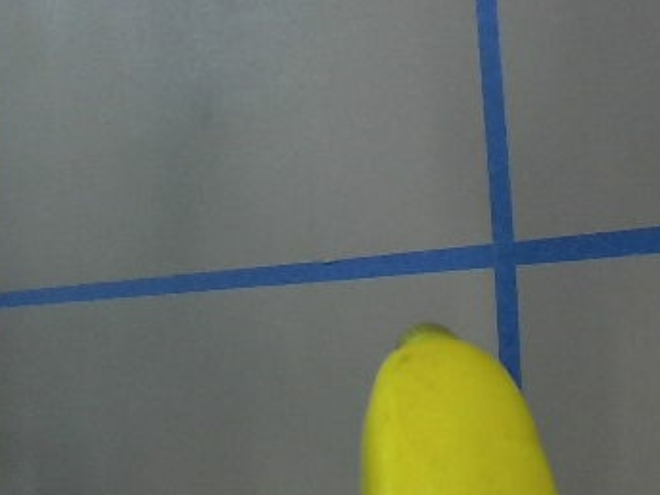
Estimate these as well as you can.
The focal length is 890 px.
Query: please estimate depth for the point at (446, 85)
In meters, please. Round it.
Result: Roughly 0.39 m from the viewpoint.
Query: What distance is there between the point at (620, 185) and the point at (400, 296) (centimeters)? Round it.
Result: 11 cm or so.
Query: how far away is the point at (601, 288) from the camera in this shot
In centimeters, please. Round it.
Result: Close to 34 cm.
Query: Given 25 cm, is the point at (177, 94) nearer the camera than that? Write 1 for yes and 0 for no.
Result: 0
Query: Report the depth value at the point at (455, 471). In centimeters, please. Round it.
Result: The point at (455, 471) sits about 16 cm away.
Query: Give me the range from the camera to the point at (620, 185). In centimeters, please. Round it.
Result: I'd estimate 33 cm.
